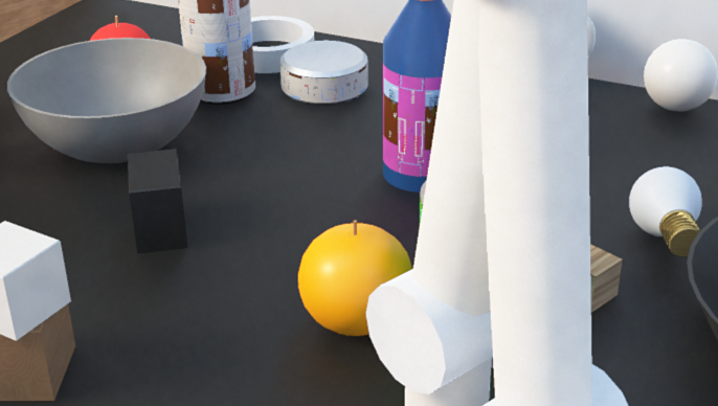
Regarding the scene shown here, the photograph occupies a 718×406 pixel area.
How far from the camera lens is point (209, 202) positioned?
0.899m

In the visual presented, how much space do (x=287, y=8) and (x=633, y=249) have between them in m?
0.578

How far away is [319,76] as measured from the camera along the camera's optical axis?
103.5cm

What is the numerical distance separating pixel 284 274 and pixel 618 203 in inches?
11.13

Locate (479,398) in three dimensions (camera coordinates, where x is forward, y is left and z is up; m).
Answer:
(0.568, -0.063, -0.101)

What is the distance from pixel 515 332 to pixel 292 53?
63.8 cm

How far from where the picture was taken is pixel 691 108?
101.7 cm

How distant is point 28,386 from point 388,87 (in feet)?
1.198

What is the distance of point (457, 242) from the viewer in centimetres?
50.5

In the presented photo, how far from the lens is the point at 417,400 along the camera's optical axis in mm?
572

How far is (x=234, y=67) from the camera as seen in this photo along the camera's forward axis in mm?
1039

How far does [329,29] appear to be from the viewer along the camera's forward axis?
1.250 m

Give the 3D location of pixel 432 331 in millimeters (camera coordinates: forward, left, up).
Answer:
(522, -35, -61)

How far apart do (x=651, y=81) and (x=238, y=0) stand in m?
0.387

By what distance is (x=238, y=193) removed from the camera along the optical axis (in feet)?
2.992

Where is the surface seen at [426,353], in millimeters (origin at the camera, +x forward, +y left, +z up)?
(532, -33, -73)

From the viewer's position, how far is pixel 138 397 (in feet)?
2.272
